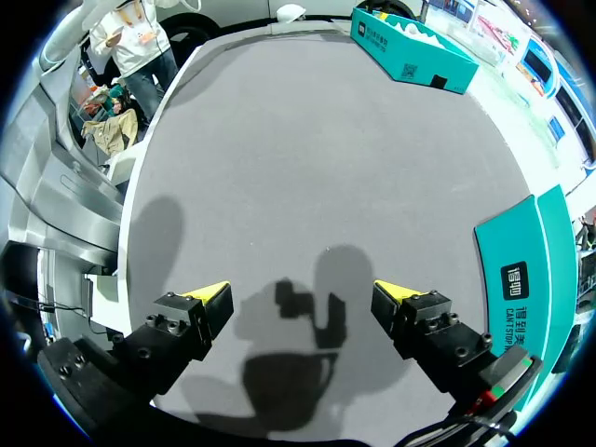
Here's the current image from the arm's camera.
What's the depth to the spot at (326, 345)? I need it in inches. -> 8 inches
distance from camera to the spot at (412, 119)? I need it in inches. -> 13 inches
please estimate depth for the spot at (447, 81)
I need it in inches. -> 14 inches
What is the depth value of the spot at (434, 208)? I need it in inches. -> 10 inches
